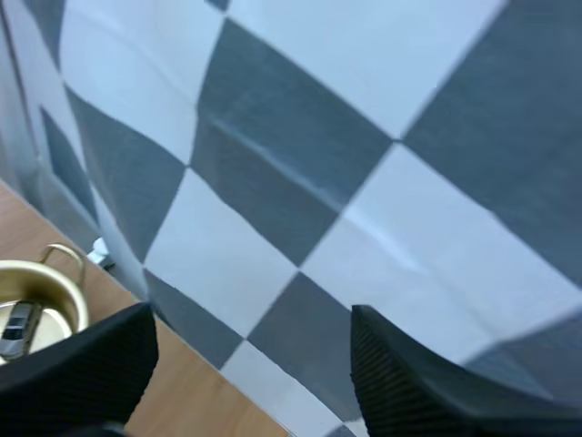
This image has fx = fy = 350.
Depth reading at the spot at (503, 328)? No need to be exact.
25 cm
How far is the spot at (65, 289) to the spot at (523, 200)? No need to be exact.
42 cm
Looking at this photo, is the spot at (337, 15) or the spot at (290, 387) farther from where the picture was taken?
the spot at (290, 387)
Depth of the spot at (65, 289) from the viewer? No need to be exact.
38 cm
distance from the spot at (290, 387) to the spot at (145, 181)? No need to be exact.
30 cm
